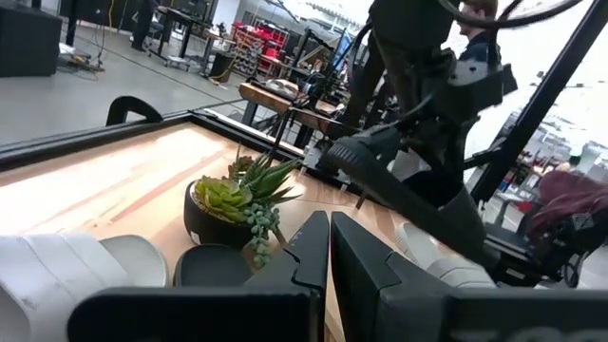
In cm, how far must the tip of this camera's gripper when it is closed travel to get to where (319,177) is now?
65.0

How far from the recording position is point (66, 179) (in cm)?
38.2

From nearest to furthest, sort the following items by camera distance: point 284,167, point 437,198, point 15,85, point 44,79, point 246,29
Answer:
1. point 437,198
2. point 284,167
3. point 15,85
4. point 44,79
5. point 246,29

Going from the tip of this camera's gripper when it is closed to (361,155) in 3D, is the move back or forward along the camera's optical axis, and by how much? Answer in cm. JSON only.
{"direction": "forward", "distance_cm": 20.2}

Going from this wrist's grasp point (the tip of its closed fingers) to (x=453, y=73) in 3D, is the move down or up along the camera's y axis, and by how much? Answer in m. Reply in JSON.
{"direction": "up", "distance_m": 0.113}

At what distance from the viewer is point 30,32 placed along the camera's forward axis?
273.2 centimetres

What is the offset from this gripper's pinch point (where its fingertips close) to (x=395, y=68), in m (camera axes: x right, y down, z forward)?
(0.078, -0.122, 0.191)

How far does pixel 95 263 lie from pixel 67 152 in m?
0.287

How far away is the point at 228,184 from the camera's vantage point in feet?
1.203

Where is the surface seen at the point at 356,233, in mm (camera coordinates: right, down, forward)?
(14, 16, 85)

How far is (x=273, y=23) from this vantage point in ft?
15.060

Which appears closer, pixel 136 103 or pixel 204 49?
pixel 136 103

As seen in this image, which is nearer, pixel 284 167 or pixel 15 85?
pixel 284 167

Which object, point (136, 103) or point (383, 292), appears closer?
point (383, 292)

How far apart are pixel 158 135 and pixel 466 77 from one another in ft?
1.809

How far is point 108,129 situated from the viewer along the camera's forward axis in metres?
0.515

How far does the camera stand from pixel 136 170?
0.462 metres

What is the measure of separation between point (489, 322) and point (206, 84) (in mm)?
5273

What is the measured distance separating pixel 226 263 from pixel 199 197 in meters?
0.078

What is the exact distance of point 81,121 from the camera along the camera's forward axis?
99.84 inches

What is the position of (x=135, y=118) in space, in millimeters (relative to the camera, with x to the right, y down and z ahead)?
(-349, -113, 625)

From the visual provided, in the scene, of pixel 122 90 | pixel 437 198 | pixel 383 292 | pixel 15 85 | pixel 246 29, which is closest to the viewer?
pixel 383 292

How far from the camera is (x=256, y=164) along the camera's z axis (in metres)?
0.387

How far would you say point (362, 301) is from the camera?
0.222ft

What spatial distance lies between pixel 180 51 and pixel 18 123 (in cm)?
317.5

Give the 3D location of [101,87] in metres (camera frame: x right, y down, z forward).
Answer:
(-2.273, -0.953, 3.382)

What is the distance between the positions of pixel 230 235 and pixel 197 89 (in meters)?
4.875
